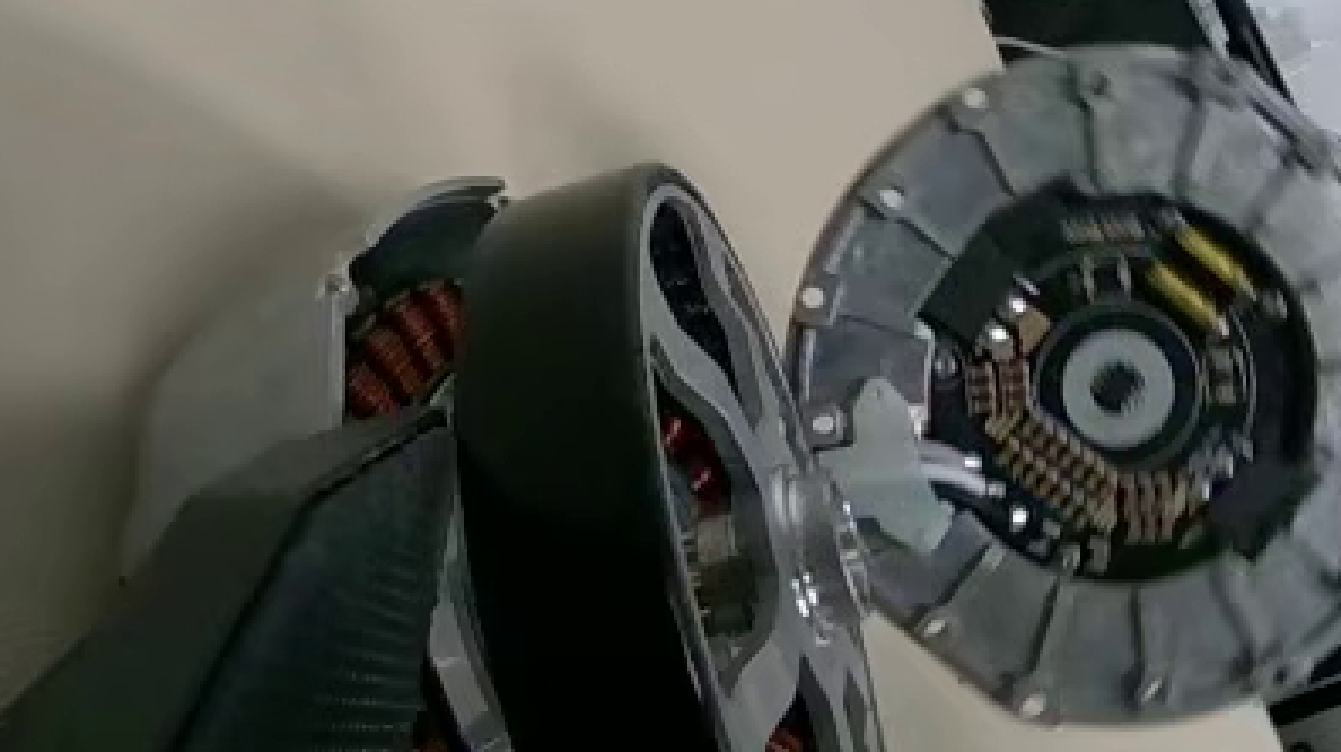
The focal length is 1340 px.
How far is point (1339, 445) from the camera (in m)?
0.18
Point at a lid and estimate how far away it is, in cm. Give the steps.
Pixel: (1115, 296)
Endpoints: (1047, 56), (1210, 707)
Apparent size = sqrt((1210 - 1047)**2 + (707 - 56)**2) = 671 px
Real size ~ 9.4 cm
Distance from the camera = focal length * real size / apparent size = 1340 * 9.4 / 671 = 18.8 cm
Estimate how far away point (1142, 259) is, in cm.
17.9
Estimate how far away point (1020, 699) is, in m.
0.18
